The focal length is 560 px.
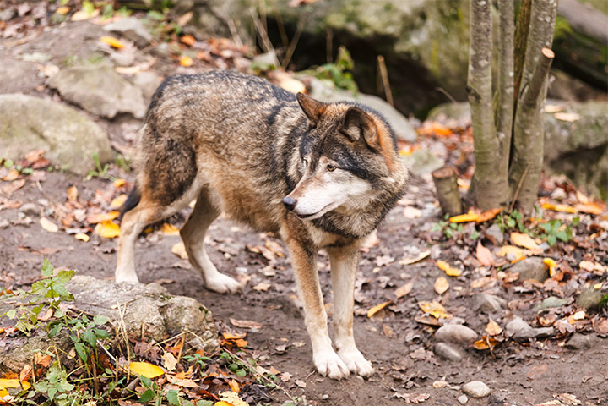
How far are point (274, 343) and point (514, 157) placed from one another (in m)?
3.44

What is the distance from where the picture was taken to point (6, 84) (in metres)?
7.75

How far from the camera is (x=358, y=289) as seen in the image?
5.78 m

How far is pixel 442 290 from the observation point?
18.0 ft

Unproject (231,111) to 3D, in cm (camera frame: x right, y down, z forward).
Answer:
(-64, -81, 493)

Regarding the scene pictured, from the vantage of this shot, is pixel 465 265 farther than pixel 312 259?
Yes

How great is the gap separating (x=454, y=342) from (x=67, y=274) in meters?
3.15

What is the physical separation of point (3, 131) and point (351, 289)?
15.6 feet

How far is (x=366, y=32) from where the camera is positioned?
10.1 metres

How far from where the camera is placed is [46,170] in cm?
668

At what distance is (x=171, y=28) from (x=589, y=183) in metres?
7.22

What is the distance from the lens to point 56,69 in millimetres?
8172

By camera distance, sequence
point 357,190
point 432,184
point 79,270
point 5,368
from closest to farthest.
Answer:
point 5,368 → point 357,190 → point 79,270 → point 432,184

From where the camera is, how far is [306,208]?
3.79m

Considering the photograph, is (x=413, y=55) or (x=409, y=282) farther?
(x=413, y=55)

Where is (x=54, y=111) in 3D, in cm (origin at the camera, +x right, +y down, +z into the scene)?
(-311, -114, 693)

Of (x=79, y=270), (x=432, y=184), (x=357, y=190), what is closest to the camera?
(x=357, y=190)

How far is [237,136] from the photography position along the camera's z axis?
191 inches

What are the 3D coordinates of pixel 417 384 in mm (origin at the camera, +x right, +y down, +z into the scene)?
(874, 1395, 4285)

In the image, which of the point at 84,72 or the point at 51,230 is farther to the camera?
the point at 84,72

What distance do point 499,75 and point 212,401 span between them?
4.45m

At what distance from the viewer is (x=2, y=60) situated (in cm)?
820

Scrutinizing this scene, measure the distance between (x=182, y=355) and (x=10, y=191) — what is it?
3561mm
